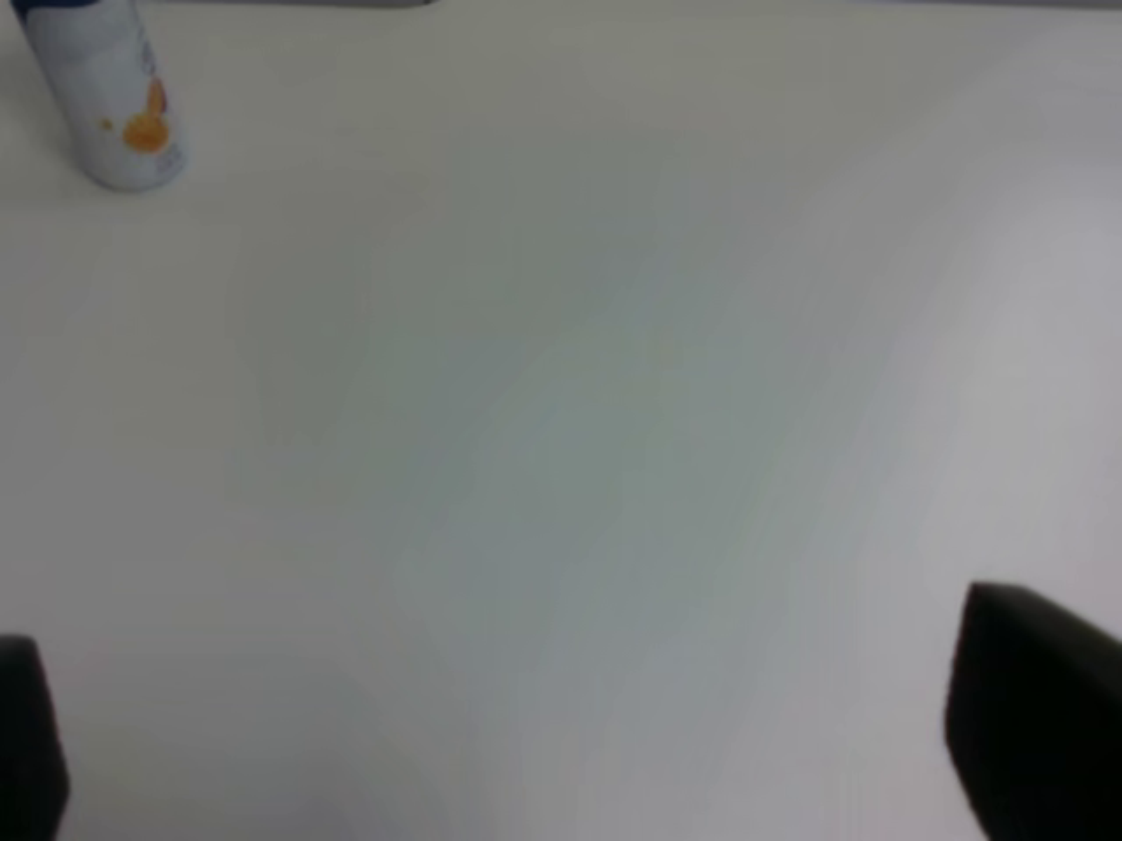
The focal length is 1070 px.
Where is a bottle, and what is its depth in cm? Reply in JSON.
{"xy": [111, 97], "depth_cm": 46.6}
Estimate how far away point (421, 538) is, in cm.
41.4
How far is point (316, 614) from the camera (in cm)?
39.8
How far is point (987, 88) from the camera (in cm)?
55.2
